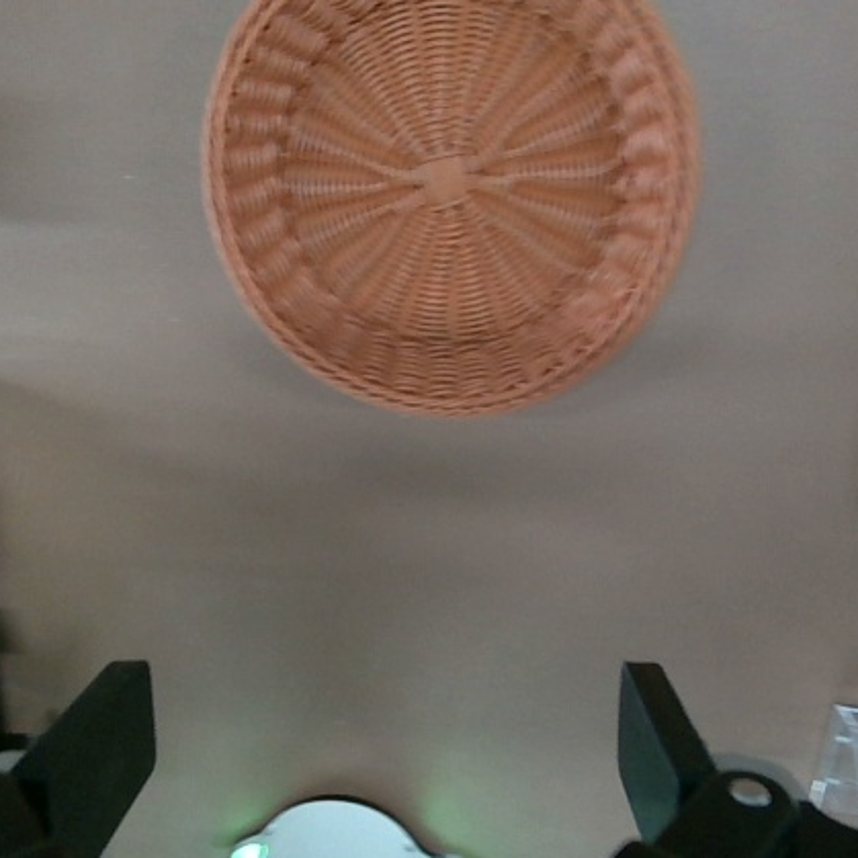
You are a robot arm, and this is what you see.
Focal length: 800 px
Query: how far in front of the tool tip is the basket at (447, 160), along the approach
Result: 373 mm.
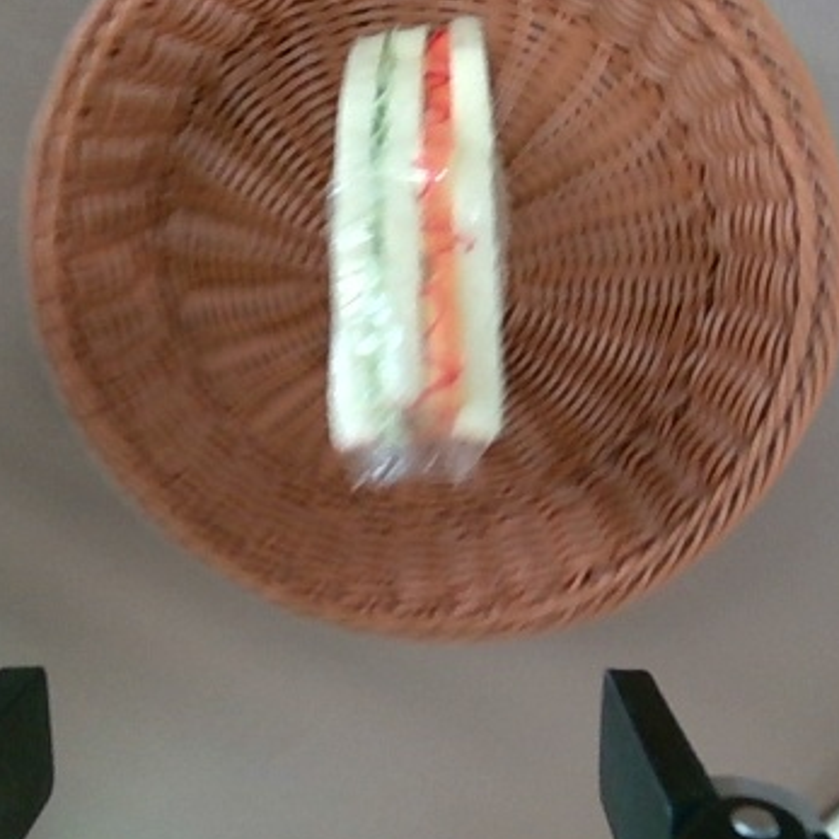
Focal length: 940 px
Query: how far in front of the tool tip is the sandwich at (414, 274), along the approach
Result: 129 mm.
